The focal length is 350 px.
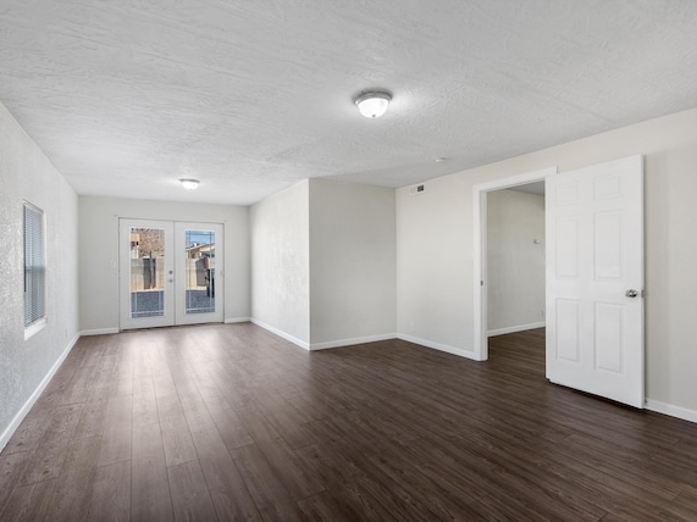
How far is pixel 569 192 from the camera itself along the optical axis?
3.65 metres

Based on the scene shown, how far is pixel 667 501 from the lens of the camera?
1.97m

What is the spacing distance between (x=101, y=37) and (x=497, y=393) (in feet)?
13.5

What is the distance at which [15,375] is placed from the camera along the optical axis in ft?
8.87

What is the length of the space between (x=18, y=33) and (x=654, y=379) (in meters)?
5.07

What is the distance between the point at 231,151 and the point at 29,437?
3049 mm

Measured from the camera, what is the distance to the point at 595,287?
3.46 meters

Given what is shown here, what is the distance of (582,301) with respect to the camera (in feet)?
11.7

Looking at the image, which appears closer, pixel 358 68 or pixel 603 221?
pixel 358 68

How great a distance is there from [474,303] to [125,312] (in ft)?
20.5

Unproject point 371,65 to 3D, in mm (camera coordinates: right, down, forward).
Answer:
(140, -1213, 2188)

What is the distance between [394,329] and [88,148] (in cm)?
482

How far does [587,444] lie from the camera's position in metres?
2.56

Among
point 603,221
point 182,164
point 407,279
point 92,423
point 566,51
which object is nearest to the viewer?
point 566,51

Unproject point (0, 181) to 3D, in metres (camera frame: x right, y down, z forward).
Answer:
(-2.54, -0.58, 2.48)

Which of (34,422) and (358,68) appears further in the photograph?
(34,422)

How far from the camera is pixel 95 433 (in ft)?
8.71

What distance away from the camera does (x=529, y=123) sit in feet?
10.4

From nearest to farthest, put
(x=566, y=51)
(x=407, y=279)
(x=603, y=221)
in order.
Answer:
1. (x=566, y=51)
2. (x=603, y=221)
3. (x=407, y=279)

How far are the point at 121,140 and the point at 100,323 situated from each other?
4.44 m

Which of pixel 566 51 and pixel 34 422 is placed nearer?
pixel 566 51

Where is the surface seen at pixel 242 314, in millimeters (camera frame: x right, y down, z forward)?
(-2342, 1167, 7666)

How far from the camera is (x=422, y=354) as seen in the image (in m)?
4.96
